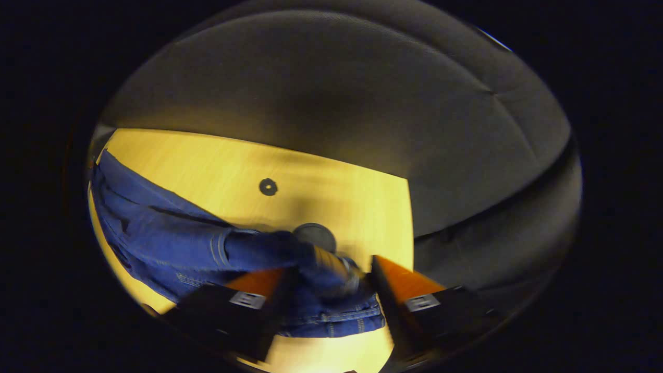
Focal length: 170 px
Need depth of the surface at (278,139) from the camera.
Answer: 10.5 in
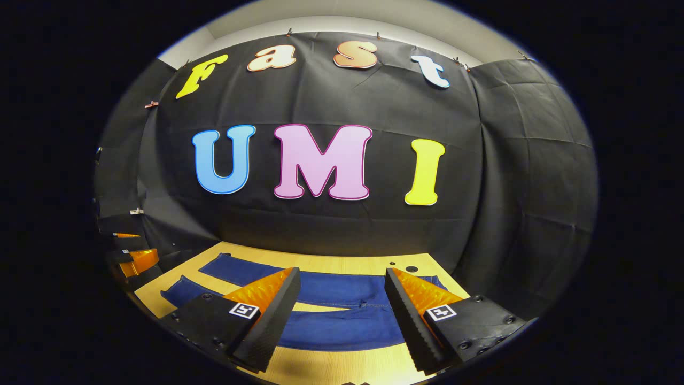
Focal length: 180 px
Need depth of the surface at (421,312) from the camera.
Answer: 2.6 in
